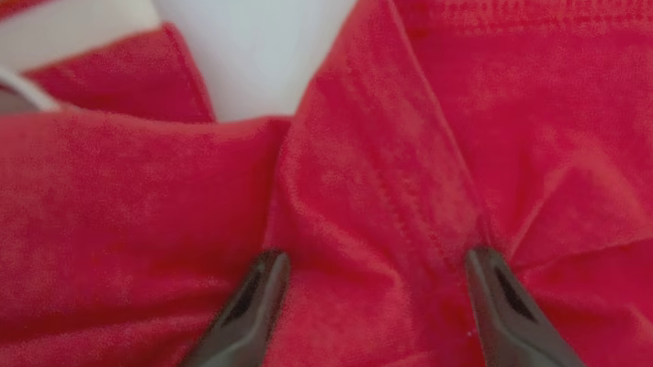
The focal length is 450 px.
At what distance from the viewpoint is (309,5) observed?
0.104 m

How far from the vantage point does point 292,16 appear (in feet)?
0.338

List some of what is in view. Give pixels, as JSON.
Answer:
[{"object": "red clothing", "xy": [514, 105]}]

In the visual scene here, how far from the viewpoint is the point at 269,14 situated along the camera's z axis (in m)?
0.102

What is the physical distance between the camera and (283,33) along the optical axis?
0.103m
